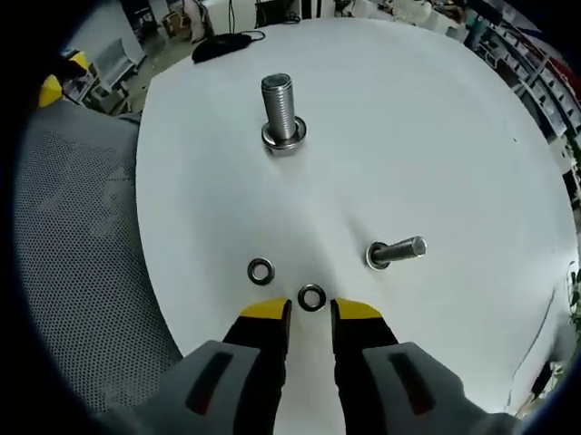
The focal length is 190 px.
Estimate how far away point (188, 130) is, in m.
0.171
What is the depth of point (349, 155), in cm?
15.3
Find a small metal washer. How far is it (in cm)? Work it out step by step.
Location: (259, 262)
Edges: (260, 257), (260, 285)
Span in pixels = 285 - 257 = 28 px
True span: about 2.0 cm
Depth = focal length * true span / span in pixels = 190 * 2.0 / 28 = 13.6 cm
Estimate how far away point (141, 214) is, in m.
0.146
